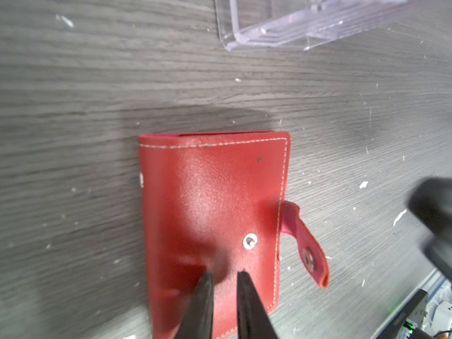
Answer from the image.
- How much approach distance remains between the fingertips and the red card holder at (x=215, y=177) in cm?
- 1.4 centimetres.
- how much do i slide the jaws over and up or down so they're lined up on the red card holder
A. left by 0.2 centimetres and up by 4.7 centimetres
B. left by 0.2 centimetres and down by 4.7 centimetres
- A. left by 0.2 centimetres and up by 4.7 centimetres
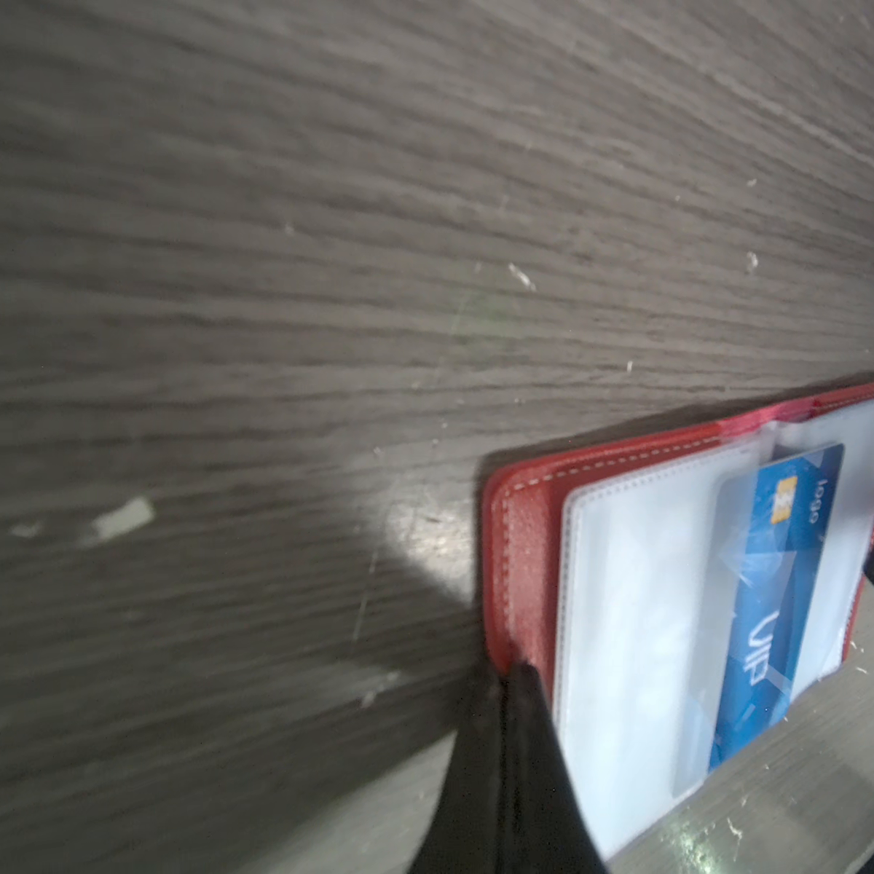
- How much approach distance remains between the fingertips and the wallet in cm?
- 1.7 centimetres.
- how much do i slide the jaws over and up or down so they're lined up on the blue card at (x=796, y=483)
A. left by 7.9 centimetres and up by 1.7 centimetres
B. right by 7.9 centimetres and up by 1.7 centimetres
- B. right by 7.9 centimetres and up by 1.7 centimetres
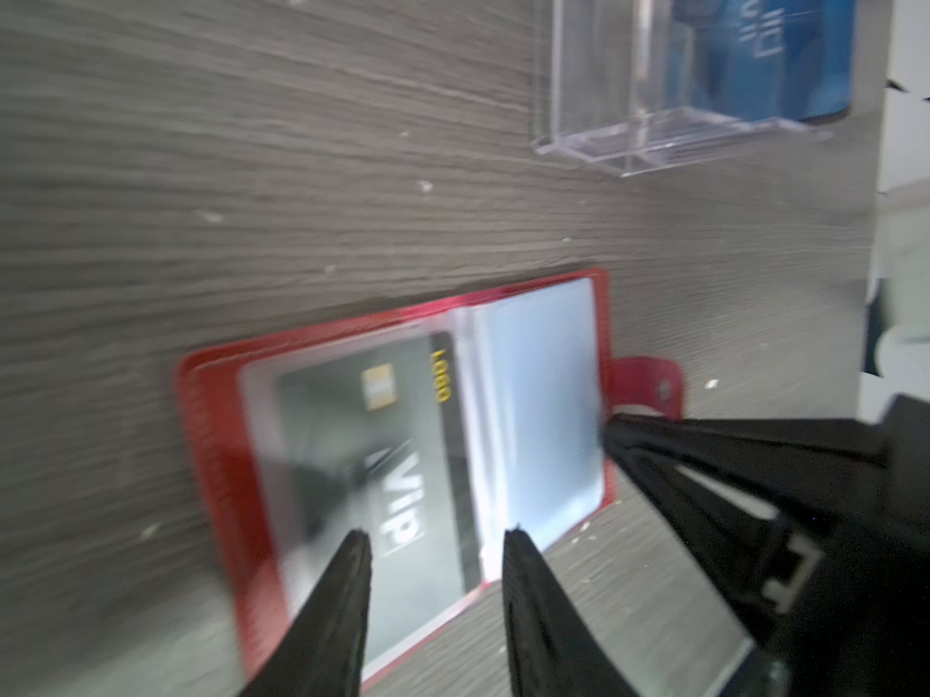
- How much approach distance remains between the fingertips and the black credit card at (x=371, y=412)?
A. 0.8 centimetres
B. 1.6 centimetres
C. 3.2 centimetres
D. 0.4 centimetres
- C. 3.2 centimetres
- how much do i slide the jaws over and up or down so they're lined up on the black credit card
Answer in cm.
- Left by 1.6 centimetres and up by 1.8 centimetres.
